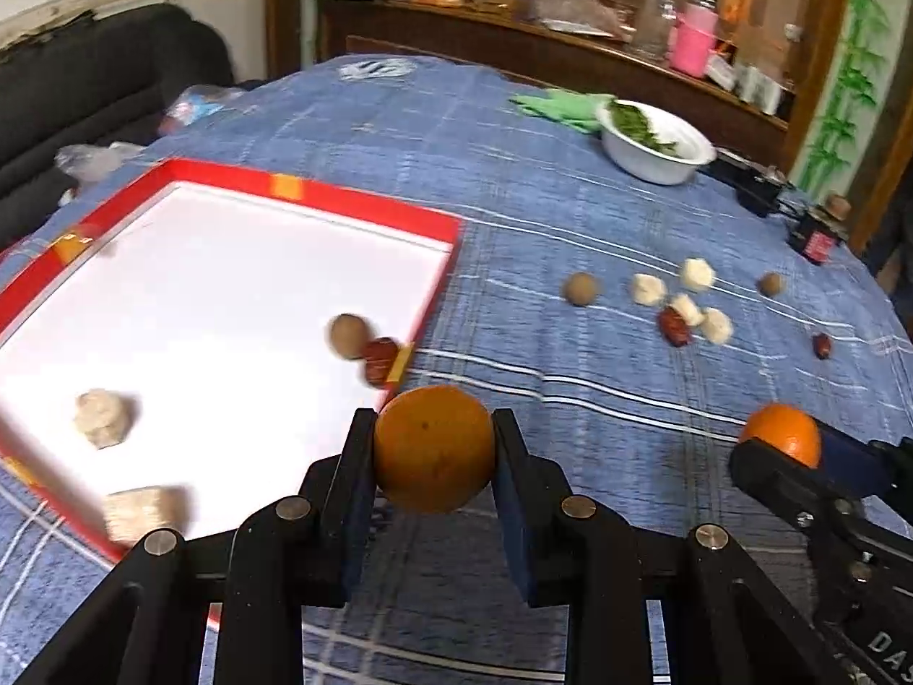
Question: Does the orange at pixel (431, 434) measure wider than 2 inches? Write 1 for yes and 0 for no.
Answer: 0

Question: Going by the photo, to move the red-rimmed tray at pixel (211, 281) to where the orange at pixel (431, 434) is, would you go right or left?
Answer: Right.

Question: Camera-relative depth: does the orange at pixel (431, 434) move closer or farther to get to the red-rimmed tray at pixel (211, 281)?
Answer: Farther.

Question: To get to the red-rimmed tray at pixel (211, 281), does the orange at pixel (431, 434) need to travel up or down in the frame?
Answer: Up.

